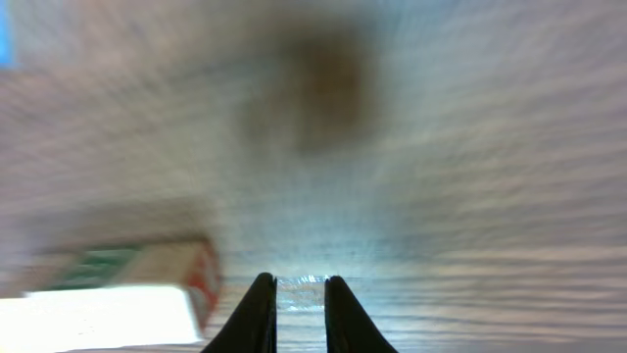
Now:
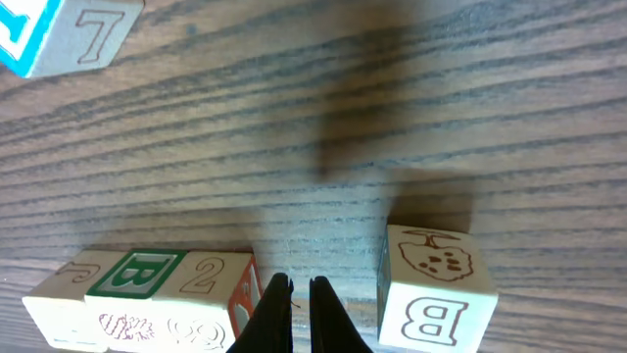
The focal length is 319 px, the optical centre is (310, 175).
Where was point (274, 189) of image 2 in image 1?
[222, 175]
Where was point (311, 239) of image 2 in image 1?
[261, 221]
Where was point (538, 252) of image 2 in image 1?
[462, 214]
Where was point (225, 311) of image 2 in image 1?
[179, 290]
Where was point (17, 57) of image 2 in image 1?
out of view
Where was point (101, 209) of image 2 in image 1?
[50, 210]
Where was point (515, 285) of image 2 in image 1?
[448, 247]
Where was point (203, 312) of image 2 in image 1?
[157, 295]
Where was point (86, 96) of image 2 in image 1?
[28, 95]
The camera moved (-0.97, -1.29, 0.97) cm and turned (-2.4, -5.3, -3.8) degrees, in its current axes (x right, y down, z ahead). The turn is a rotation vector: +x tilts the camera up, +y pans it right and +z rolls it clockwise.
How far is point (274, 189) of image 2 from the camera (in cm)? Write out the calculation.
In image 1: (222, 175)
Lens distortion: small
Corrected for the turn = (222, 175) rotated by (2.4, 5.3, 3.8) degrees = (254, 157)
Disparity in y = 157 − 189 = -32 px
Pixels from centre = 157 − 175 = -18 px
Depth = (focal length × move down − pixels from centre × move ahead) / disparity = (319 × (-1.29) − (-18) × 0.97) / (-32) = (-411.51 − (-17.46)) / (-32) = -394.05 / (-32) = 12.3 cm
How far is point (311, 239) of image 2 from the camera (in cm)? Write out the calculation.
In image 1: (261, 221)
Lens distortion: small
Corrected for the turn = (261, 221) rotated by (2.4, 5.3, 3.8) degrees = (289, 205)
Disparity in y = 205 − 239 = -34 px
Pixels from centre = 205 − 175 = 30 px
Depth = (focal length × move down − pixels from centre × move ahead) / disparity = (319 × (-1.29) − 30 × 0.97) / (-34) = (-411.51 − 29.1) / (-34) = -440.61 / (-34) = 13.0 cm
